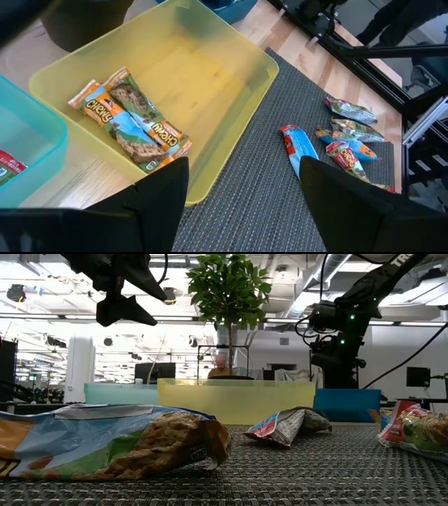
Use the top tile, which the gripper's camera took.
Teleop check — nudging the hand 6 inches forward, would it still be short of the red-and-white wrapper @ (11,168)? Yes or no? No.
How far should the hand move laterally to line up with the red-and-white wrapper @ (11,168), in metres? Left 0.204 metres.
